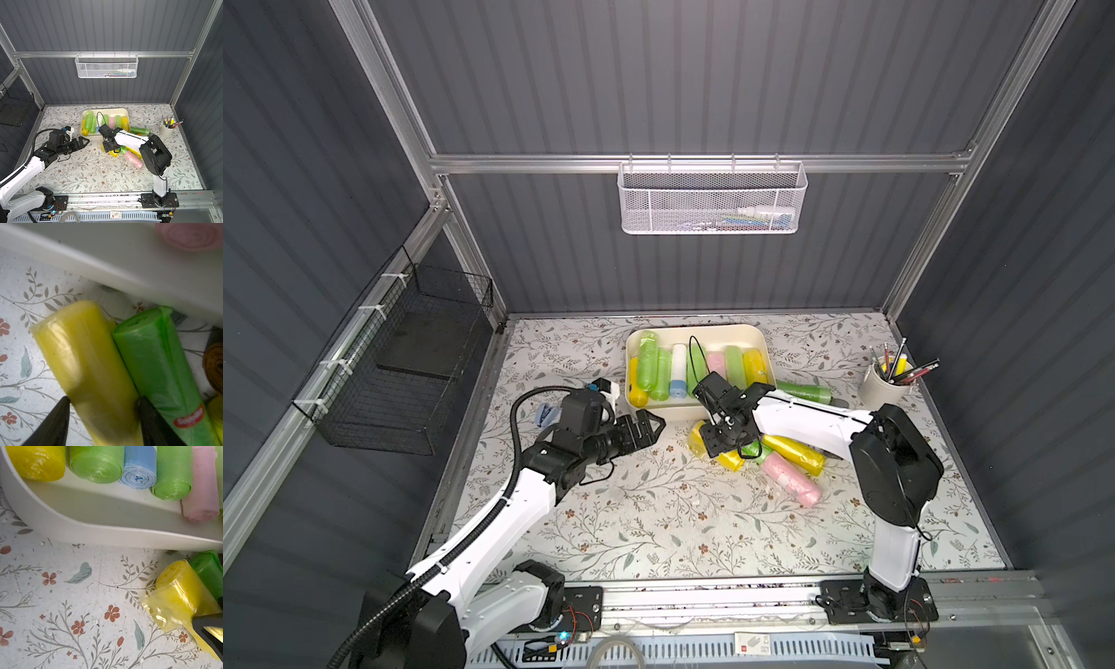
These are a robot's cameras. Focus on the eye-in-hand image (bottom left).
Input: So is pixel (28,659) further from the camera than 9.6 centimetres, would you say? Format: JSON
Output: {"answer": true}
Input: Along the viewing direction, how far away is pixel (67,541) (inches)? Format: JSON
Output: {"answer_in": 8.7}
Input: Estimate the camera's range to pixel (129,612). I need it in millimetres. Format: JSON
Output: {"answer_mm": 252}
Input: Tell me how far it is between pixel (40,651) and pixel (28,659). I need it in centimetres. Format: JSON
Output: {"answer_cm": 1.0}
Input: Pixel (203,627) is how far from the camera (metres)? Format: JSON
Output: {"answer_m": 0.222}
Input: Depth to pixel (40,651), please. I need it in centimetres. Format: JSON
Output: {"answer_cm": 21.2}
